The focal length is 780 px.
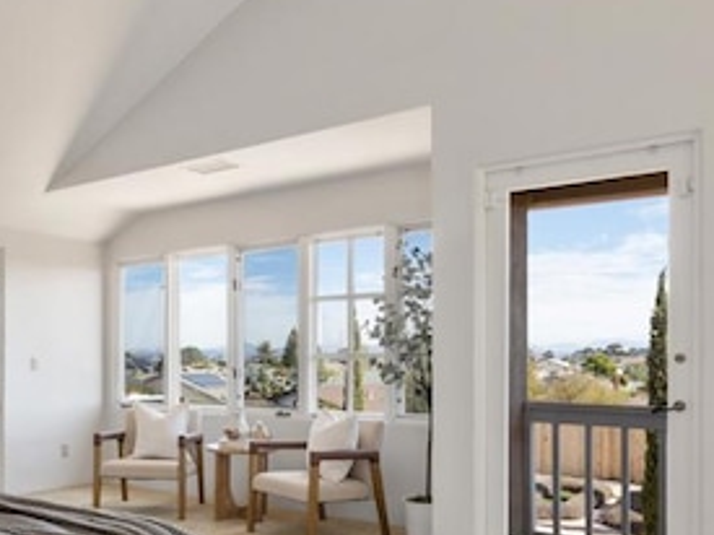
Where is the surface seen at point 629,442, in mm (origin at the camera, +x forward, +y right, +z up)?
(3633, 1234, -818)

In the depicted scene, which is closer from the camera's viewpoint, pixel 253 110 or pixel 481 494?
pixel 481 494

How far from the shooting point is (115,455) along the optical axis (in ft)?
21.2

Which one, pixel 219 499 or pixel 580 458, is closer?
pixel 580 458

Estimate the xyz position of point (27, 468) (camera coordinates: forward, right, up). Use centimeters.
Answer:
(593, -269, -163)

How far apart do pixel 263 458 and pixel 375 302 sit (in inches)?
51.9

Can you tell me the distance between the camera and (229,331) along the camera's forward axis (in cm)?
604

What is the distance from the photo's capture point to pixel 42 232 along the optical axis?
629 centimetres

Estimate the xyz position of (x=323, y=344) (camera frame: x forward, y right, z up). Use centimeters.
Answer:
(560, -26, -57)

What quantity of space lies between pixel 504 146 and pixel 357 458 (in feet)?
6.85

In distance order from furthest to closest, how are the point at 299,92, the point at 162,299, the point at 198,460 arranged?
1. the point at 162,299
2. the point at 198,460
3. the point at 299,92

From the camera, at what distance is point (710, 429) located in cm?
323

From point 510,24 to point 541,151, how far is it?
626 mm

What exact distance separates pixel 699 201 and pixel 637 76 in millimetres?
593

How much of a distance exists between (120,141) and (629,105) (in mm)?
3306

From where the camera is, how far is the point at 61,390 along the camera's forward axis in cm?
632

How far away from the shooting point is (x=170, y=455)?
5.59 m

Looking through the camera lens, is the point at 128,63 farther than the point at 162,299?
No

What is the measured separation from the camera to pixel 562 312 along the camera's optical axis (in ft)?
12.4

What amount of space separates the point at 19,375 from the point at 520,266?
418 centimetres

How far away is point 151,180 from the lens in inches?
215

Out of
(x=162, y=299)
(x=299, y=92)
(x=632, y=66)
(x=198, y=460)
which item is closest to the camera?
(x=632, y=66)

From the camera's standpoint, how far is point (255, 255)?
19.8 feet
